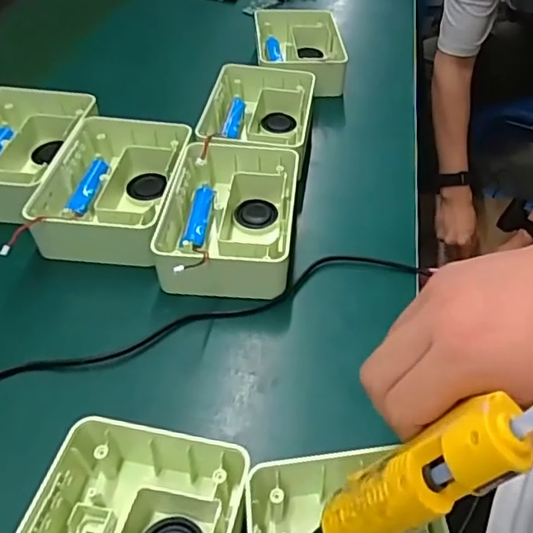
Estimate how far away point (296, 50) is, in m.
0.683
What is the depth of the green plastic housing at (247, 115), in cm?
59.5
